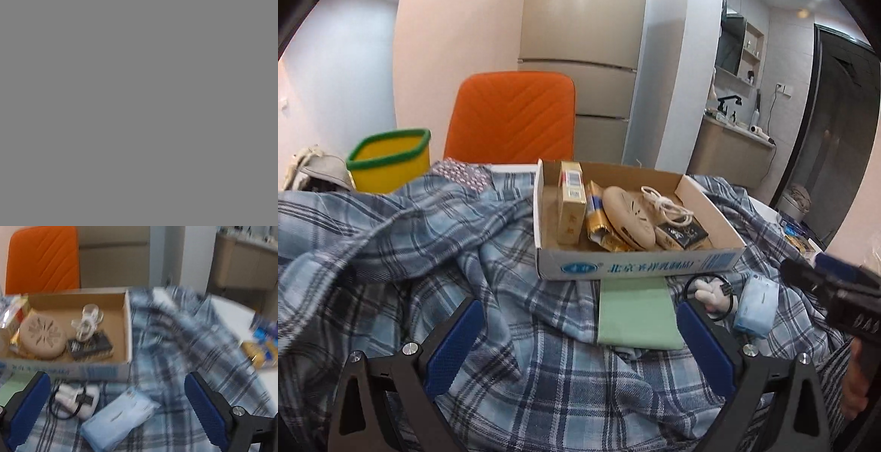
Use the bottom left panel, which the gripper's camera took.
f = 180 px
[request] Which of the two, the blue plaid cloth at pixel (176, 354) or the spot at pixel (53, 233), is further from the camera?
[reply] the spot at pixel (53, 233)
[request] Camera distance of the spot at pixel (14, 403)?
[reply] 67 millimetres
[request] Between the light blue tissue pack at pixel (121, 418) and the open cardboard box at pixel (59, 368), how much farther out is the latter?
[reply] 41 millimetres
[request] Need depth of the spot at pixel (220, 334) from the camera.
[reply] 285 millimetres
